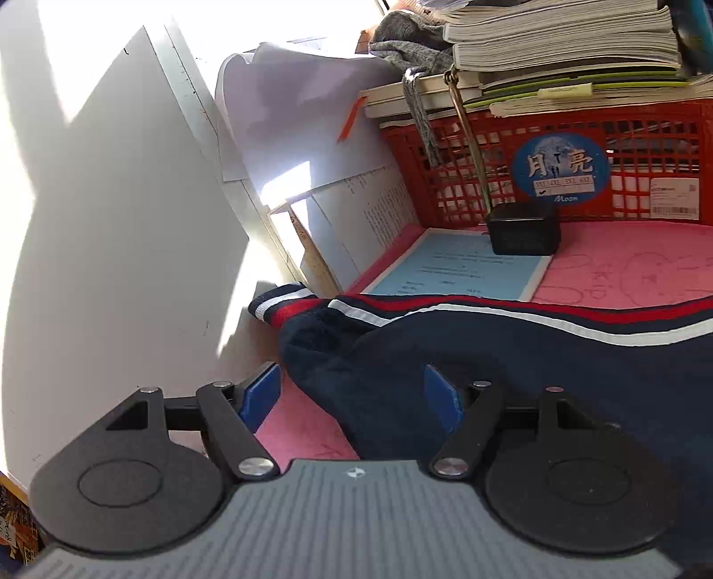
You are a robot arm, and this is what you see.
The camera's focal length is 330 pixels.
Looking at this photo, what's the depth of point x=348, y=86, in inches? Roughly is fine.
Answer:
12
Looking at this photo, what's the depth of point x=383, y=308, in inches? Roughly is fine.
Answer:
11
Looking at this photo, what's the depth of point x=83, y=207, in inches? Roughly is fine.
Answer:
7
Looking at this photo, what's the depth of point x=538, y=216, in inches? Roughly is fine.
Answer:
10
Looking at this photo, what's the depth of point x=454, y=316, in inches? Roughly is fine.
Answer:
9
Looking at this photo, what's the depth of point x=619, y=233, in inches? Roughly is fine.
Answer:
9
